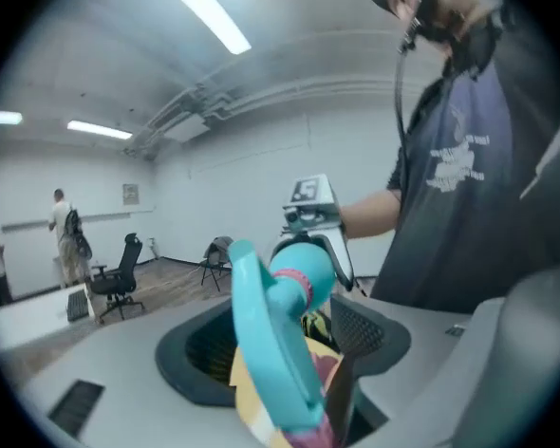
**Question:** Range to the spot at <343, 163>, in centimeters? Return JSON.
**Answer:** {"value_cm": 224.3}

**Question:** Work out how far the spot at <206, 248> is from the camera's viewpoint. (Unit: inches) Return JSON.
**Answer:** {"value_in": 132.9}

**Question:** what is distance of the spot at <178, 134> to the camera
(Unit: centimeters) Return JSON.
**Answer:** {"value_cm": 260.0}

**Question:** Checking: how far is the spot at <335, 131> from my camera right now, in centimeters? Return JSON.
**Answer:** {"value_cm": 218.5}

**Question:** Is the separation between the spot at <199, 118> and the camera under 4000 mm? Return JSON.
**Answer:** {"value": true}

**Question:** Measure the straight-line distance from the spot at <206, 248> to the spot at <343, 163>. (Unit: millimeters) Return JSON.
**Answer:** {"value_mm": 3563}

